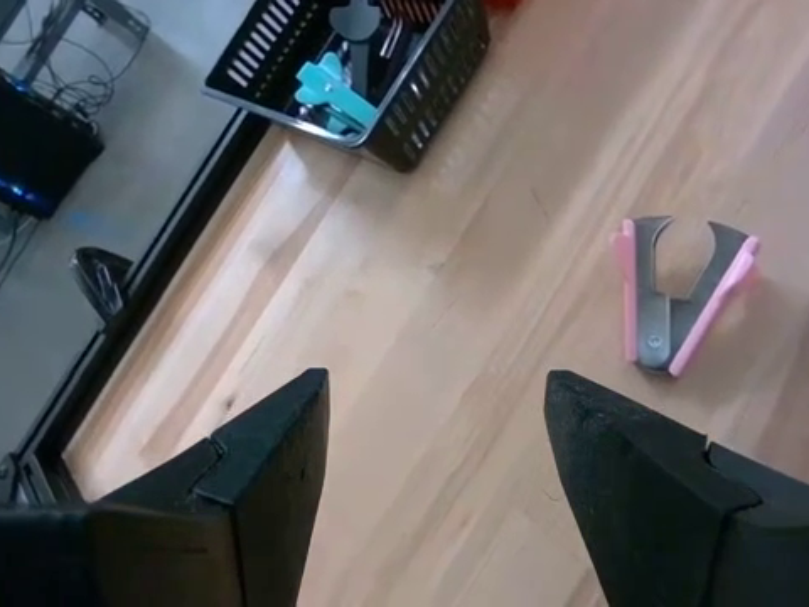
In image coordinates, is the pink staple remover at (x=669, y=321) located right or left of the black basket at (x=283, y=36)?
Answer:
right
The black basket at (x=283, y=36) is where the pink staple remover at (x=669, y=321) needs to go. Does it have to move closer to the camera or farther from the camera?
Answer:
farther
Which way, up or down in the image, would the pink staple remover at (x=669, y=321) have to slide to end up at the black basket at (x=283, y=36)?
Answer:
up
